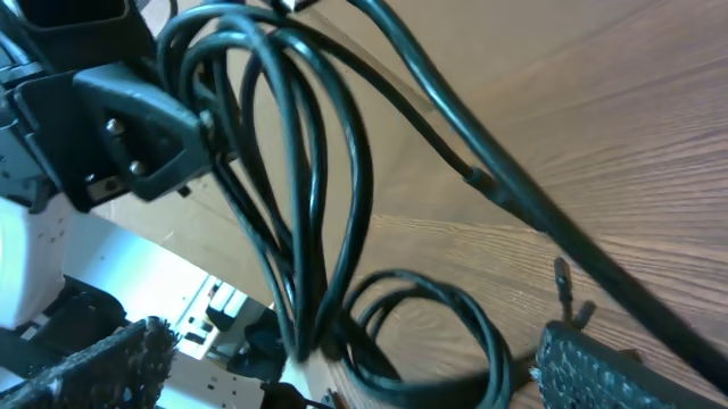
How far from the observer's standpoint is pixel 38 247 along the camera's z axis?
334 mm

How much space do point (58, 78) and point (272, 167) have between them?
2.933ft

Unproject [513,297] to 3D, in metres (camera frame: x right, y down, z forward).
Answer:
(0.178, 0.111, 0.429)

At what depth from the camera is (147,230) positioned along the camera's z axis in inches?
37.40

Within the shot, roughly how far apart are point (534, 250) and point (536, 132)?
23.1 centimetres

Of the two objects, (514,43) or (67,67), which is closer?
(67,67)

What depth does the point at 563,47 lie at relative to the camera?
66.6 centimetres

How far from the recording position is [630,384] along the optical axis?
65 mm

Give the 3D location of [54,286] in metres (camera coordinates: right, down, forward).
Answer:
(-0.338, 0.093, 0.403)

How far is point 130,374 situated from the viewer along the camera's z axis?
2.93 inches

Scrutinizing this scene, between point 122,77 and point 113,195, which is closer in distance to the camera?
point 122,77

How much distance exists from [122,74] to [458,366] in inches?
17.18

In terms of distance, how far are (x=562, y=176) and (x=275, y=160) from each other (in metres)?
0.761

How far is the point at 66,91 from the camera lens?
6.51 inches

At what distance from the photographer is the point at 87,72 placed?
161mm

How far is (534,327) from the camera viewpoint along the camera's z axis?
383mm

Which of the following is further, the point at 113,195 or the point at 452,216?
the point at 452,216
